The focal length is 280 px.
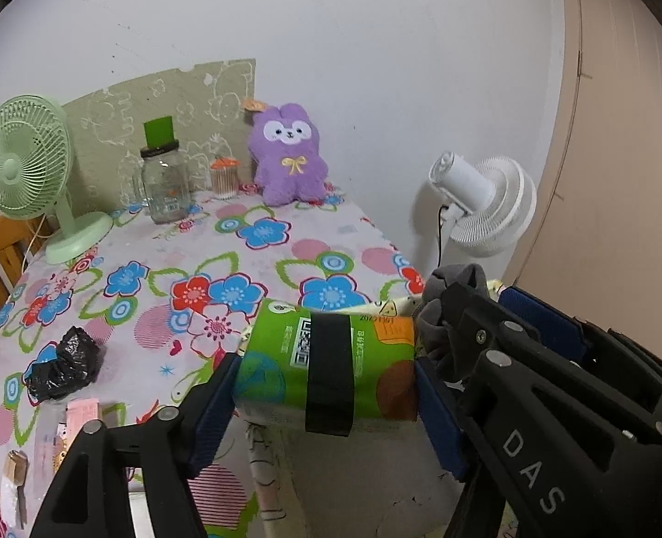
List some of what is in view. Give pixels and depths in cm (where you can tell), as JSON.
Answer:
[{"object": "green desk fan", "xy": [23, 165]}, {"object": "sock", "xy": [436, 287], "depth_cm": 12.9}, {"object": "purple plush rabbit", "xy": [290, 160], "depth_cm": 47.3}, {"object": "green tissue pack", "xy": [276, 377], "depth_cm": 9.9}, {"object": "crumpled black bag", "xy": [64, 367]}, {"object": "pale cartoon-print fabric bin", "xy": [272, 473], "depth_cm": 8.8}]

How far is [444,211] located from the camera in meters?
0.650

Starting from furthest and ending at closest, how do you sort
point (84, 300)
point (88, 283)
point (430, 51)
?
point (430, 51)
point (88, 283)
point (84, 300)

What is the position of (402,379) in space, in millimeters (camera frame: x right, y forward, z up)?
(28, 101, -42)

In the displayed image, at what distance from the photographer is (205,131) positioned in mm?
496

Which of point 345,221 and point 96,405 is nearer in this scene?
point 96,405

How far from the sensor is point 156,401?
194 mm

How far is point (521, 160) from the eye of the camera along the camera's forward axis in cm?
82.0

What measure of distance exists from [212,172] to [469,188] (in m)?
0.556

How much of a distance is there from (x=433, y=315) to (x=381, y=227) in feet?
2.302

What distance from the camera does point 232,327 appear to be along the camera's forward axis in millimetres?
270

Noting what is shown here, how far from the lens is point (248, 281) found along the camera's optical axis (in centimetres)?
32.7

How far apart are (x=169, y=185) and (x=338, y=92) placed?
0.401 m

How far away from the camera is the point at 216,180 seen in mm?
497

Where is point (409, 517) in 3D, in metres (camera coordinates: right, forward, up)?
(0.055, 0.131, -0.166)

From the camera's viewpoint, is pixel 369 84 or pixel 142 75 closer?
pixel 142 75

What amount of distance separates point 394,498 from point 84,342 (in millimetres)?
300

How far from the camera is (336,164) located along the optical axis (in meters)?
0.644
